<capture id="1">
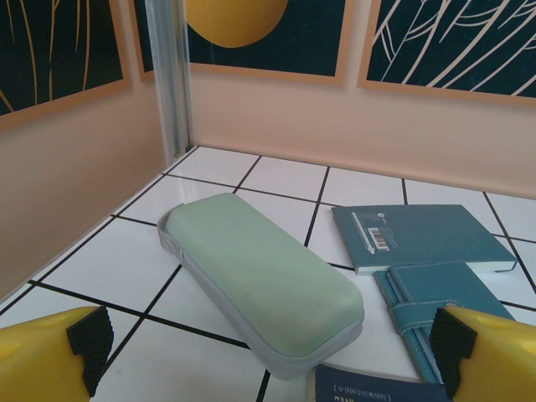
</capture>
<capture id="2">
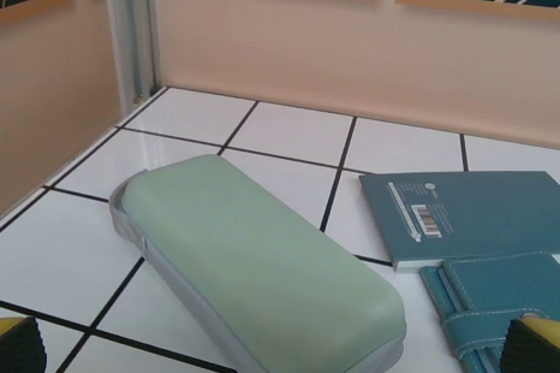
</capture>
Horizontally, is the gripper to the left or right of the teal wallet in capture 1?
left
